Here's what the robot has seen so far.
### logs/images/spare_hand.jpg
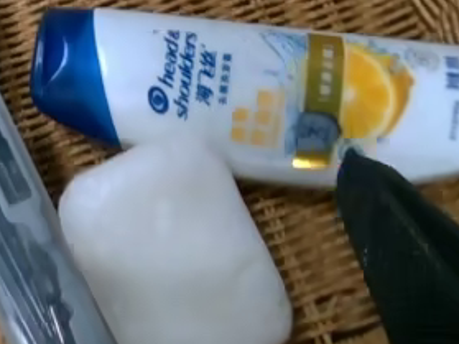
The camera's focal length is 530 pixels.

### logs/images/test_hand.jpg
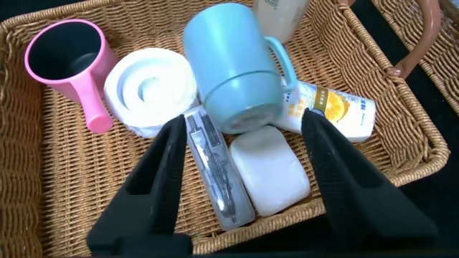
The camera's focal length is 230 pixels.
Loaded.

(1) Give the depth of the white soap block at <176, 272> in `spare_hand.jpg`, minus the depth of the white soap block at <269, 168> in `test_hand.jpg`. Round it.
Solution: -5 centimeters
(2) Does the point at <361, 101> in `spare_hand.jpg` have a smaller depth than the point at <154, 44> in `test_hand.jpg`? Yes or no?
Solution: yes
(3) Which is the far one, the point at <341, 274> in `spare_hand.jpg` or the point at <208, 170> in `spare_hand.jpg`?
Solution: the point at <341, 274> in `spare_hand.jpg`
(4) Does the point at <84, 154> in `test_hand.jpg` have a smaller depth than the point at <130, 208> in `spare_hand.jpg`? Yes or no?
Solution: no
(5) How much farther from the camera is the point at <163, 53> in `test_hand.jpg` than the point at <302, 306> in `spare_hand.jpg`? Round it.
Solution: 6 centimeters
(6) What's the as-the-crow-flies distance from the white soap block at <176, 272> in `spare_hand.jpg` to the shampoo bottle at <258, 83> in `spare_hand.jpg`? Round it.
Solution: 7 centimeters
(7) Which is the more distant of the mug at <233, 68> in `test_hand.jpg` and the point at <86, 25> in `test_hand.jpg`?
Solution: the point at <86, 25> in `test_hand.jpg`
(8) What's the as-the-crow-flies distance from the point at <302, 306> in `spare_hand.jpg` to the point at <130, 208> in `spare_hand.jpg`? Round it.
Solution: 8 centimeters
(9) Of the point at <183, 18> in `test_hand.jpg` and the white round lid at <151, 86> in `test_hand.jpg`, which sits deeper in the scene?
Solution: the point at <183, 18> in `test_hand.jpg`
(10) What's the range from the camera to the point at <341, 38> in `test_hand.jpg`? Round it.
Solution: 28 centimeters
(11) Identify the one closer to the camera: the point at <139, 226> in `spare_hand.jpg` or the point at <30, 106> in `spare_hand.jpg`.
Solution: the point at <139, 226> in `spare_hand.jpg`
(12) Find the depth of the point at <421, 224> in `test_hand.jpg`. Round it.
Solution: 7 centimeters
